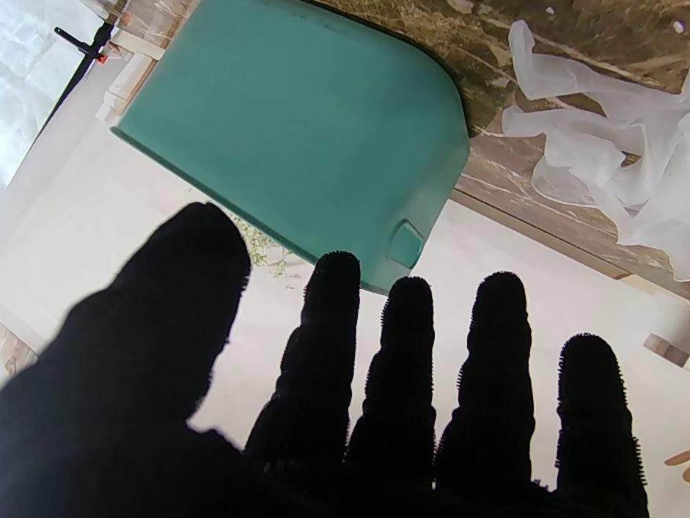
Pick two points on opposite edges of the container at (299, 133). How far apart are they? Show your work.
Physical size ≈ 14.4 cm
Edge pixels: (246, 222), (374, 28)
Size in pixels = √((374 − 246)² + (222 − 28)²) = 232 px
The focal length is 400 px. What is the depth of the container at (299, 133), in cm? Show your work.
Depth = focal length × physical size / size in pixels = 400 × 14.4 / 232 = 24.8 cm
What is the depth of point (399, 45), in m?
0.243
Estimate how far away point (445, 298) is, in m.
0.579
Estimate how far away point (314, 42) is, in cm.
25.6
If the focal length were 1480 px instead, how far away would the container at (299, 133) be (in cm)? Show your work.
Depth = focal length × physical size / size in pixels = 1480 × 14.4 / 232 = 91.9 cm
